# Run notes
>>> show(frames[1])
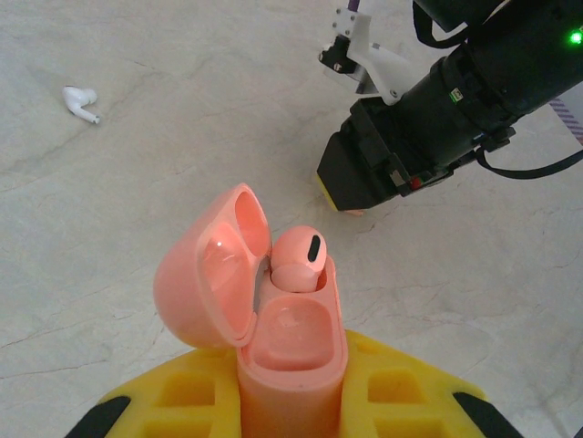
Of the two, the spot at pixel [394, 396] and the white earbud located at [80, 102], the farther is the white earbud located at [80, 102].
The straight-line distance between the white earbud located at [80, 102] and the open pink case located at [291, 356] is 0.282 metres.
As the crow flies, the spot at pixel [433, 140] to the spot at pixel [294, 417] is 0.204 metres.
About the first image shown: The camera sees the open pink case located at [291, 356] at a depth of 0.066 metres.
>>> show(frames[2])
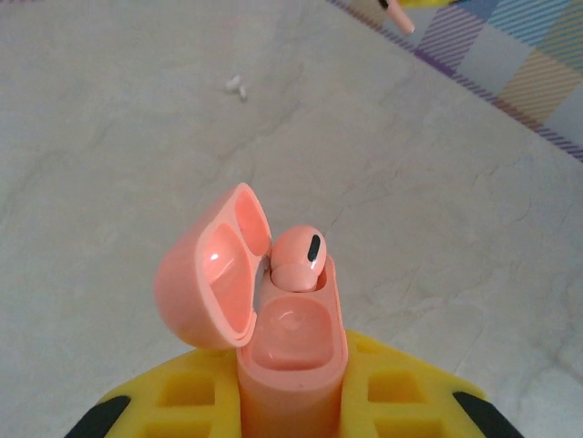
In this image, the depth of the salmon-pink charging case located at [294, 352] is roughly 0.068 metres.
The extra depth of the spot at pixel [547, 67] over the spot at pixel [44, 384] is 0.373 metres.
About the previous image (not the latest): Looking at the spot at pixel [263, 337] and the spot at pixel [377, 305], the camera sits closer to the spot at pixel [263, 337].
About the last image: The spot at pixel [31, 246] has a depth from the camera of 0.244 metres.
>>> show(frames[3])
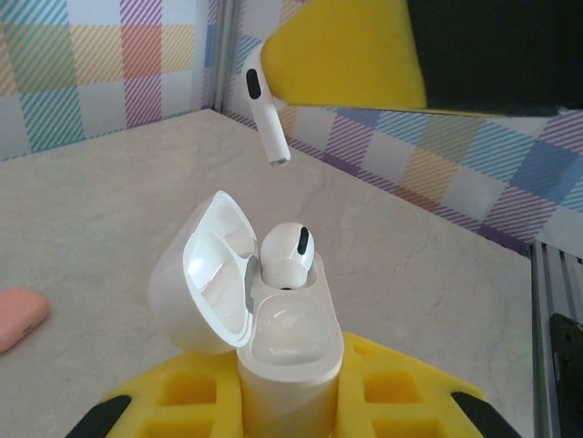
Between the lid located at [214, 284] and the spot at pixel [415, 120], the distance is 0.689 metres.
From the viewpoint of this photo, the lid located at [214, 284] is 0.073 metres away.
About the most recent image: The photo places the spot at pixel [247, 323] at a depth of 0.071 metres.
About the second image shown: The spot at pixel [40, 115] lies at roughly 0.322 metres from the camera.
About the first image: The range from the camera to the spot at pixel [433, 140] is 0.224 metres.
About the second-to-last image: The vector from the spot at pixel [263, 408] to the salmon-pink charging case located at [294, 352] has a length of 0.011 metres.
